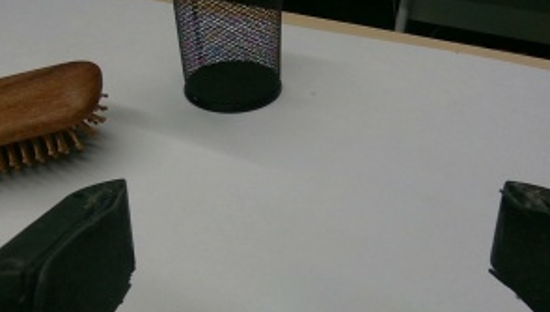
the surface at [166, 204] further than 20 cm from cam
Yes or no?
yes
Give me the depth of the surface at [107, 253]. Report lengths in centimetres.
~7.5 cm
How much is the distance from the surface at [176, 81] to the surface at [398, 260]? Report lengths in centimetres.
~24.9 cm
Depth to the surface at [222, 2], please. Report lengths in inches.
~10.7 in
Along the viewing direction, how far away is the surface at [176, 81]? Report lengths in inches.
~14.3 in
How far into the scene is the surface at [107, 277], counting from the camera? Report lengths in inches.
~3.0 in
